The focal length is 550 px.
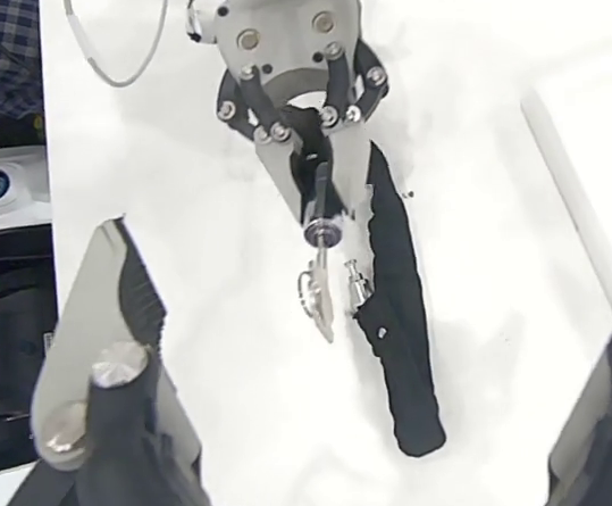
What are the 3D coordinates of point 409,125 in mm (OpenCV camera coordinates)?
(81, -106, 436)

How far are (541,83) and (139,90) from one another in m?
0.340

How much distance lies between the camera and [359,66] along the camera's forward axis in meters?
0.265

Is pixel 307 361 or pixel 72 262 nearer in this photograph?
pixel 307 361

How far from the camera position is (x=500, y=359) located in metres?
0.394

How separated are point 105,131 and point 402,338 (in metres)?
0.307

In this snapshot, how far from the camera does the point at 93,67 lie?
1.617ft

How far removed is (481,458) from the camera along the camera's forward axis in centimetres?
38.6

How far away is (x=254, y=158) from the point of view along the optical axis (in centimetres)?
45.6

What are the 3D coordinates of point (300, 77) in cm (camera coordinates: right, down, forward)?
(-0.5, -8.8, 27.0)

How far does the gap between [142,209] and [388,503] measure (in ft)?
0.971

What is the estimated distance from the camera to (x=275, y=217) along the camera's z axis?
44.4 cm

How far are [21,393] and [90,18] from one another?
542mm

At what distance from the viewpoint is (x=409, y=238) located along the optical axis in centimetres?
40.1

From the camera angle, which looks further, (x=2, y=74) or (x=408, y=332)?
(x=2, y=74)

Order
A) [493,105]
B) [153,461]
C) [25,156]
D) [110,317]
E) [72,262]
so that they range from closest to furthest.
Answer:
[153,461]
[110,317]
[493,105]
[72,262]
[25,156]

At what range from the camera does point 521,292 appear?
0.397 meters

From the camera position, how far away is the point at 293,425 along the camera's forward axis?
41.6 cm

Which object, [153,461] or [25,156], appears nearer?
[153,461]

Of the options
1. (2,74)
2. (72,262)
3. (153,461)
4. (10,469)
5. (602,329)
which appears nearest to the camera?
(153,461)

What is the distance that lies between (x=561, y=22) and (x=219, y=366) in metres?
0.403

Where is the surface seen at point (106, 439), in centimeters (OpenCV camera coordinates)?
(-2.8, 2.6, 8.2)
